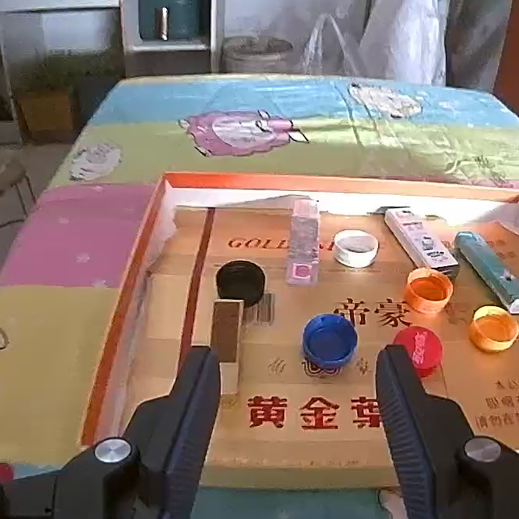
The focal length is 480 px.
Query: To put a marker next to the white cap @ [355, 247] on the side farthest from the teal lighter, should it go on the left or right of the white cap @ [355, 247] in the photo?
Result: left
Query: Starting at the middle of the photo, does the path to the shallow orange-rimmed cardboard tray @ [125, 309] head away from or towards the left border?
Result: towards
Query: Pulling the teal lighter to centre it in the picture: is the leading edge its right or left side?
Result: left
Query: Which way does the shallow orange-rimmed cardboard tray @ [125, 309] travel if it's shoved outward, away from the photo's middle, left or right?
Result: left
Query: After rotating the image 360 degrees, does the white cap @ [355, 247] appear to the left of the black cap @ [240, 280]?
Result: no
